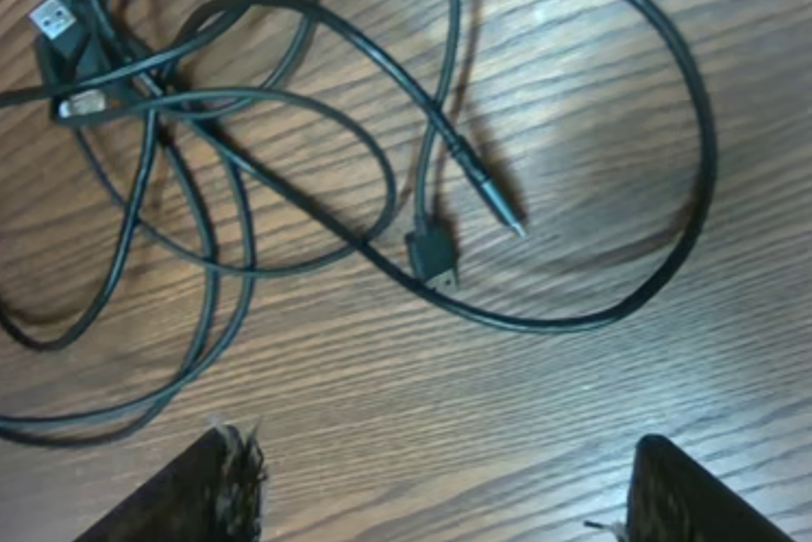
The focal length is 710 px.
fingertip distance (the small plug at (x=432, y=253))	16.3 centimeters
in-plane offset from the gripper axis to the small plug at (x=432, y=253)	left by 0.9 centimeters; down by 5.0 centimeters
